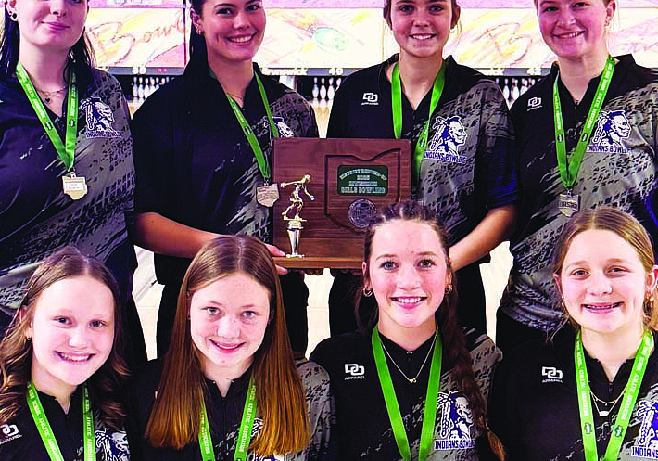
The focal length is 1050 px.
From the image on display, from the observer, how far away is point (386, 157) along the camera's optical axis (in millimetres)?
1745

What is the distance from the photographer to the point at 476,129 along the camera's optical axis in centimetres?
174

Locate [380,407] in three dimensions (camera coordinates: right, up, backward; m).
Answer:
(0.07, -0.25, -1.49)

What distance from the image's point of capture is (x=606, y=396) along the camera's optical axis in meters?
1.41

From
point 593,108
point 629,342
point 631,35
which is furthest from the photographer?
point 631,35

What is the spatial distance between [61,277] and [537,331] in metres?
0.75

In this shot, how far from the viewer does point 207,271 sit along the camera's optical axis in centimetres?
146

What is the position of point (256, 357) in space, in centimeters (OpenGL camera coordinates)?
(-10, -18, -147)

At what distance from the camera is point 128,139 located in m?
1.69

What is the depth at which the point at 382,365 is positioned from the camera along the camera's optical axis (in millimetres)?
1498

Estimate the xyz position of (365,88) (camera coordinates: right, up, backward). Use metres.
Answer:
(0.06, 0.25, -1.83)

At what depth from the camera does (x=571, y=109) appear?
5.55 ft

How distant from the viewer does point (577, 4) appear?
5.51 ft

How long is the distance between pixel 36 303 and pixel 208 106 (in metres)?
0.51

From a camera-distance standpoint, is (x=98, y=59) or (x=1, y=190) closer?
(x=1, y=190)

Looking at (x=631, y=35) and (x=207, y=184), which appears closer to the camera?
(x=207, y=184)

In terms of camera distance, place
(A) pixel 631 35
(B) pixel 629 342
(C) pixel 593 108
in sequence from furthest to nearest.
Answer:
(A) pixel 631 35, (C) pixel 593 108, (B) pixel 629 342

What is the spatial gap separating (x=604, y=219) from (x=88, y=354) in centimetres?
73

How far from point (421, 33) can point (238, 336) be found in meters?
0.64

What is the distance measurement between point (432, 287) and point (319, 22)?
5849mm

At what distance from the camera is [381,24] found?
7.16m

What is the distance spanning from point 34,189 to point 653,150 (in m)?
0.96

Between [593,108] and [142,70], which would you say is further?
[142,70]
